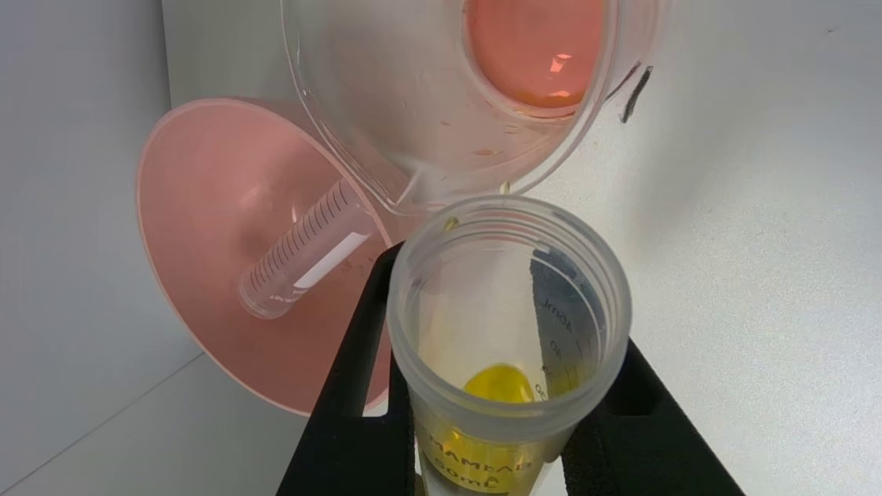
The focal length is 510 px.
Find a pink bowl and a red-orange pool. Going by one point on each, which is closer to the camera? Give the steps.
Pink bowl: pixel (204, 236), depth ~ 26.6 cm
Red-orange pool: pixel (537, 55), depth ~ 19.8 cm
Comparison: 19.8 < 26.6
Answer: red-orange pool
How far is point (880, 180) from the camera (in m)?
0.17
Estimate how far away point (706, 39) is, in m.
0.17
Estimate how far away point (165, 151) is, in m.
0.22
